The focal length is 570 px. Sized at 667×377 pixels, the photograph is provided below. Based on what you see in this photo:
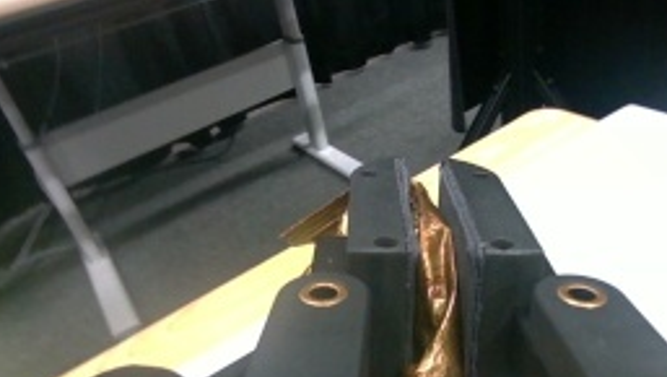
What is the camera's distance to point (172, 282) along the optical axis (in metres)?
1.49

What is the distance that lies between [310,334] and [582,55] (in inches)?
53.28

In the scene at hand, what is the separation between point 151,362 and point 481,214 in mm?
304

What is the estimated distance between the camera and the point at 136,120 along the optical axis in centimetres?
158.6

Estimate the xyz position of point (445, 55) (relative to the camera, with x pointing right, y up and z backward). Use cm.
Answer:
(49.0, 57.4, -246.5)

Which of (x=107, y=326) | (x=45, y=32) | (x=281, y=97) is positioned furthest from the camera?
(x=281, y=97)

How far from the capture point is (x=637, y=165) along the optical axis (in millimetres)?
388

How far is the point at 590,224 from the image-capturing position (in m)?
0.34

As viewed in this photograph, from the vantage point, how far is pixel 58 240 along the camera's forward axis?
5.713ft

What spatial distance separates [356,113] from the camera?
7.031 ft

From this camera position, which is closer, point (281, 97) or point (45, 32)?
point (45, 32)

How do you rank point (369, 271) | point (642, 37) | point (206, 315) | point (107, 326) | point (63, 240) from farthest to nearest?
point (63, 240), point (107, 326), point (642, 37), point (206, 315), point (369, 271)

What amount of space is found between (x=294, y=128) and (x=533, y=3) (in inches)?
41.97

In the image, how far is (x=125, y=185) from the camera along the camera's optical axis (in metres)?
2.00

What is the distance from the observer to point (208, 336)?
0.35m

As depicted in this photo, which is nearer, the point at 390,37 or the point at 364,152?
the point at 364,152

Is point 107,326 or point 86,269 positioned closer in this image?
point 107,326

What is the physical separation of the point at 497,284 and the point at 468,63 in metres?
1.35

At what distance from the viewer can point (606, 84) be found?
3.988ft

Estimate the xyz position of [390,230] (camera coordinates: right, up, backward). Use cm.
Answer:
(0.9, -0.7, -8.8)

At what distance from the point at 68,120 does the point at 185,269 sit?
1.872ft

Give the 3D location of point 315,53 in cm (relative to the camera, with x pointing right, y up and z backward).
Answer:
(-6.6, 52.9, -228.0)

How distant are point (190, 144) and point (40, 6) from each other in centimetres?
121.4
